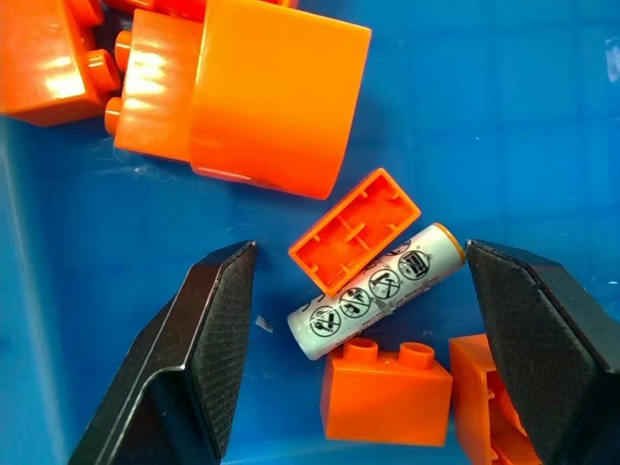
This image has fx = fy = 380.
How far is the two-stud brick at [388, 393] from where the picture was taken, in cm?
Around 9.8 centimetres
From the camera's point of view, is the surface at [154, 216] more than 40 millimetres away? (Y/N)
Y
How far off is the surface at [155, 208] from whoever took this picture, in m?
Around 0.100 metres
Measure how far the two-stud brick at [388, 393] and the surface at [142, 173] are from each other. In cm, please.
Around 8.6 centimetres
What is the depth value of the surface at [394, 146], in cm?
Around 10.8 centimetres
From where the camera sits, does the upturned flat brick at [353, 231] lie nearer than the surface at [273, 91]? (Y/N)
N
